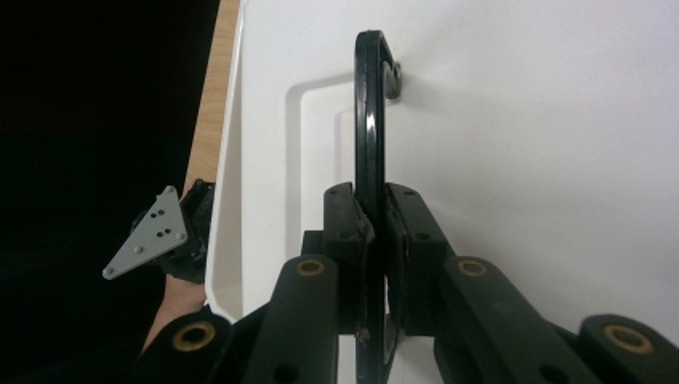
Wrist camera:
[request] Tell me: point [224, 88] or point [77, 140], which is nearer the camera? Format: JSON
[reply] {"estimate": "point [224, 88]"}
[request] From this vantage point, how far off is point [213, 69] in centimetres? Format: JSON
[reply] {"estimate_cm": 50.3}
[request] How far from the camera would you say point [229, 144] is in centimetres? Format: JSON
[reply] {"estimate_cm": 25.4}
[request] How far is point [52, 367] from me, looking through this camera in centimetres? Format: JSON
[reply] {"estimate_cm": 109.3}
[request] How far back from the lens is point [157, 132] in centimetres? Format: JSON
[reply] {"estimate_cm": 106.7}
